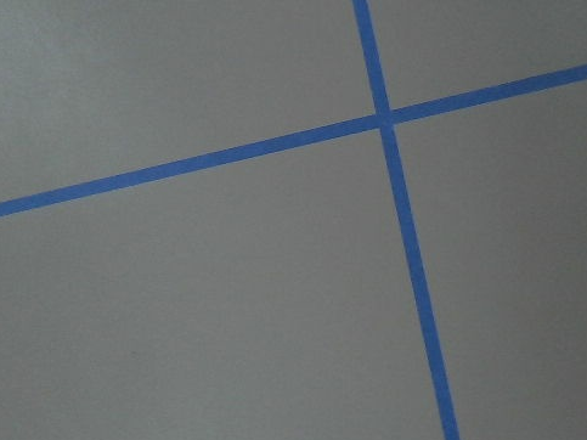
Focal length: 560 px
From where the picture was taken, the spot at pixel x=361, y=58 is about 39.5 centimetres away.
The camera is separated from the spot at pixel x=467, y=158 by 38.1 centimetres.
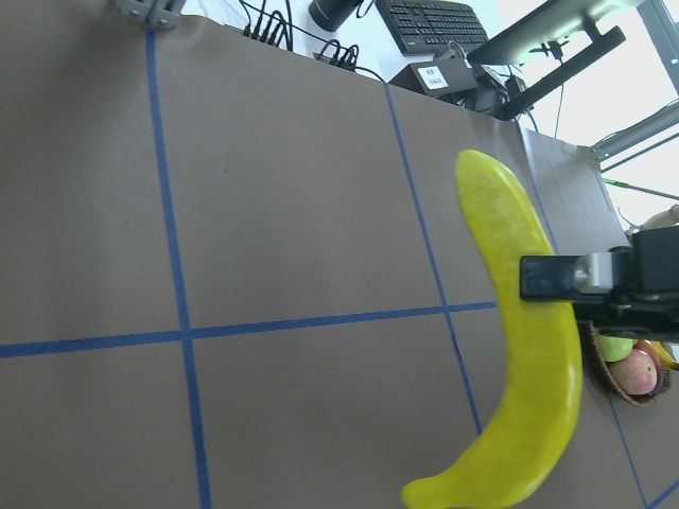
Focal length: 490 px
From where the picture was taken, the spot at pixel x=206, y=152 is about 56.3 centimetres away.
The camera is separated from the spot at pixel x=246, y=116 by 61.9 centimetres.
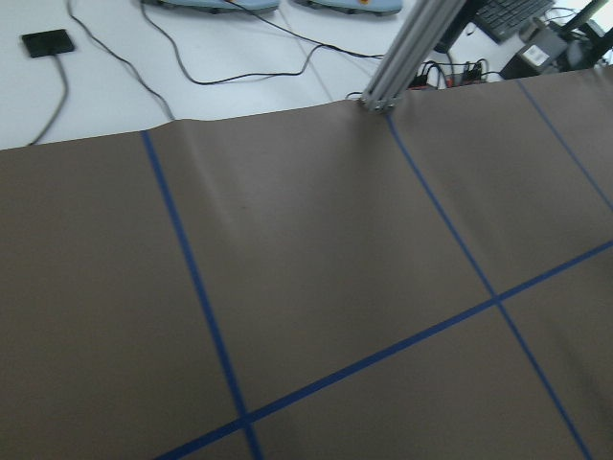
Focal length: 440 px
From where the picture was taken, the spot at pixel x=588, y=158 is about 97.3 centimetres away.
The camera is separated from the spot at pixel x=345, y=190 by 68.1 centimetres.
